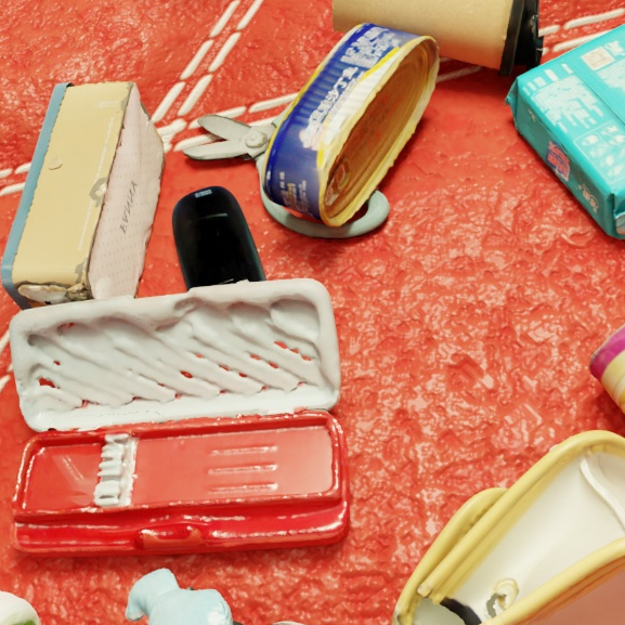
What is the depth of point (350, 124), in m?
0.617
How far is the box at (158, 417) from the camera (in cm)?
58.3
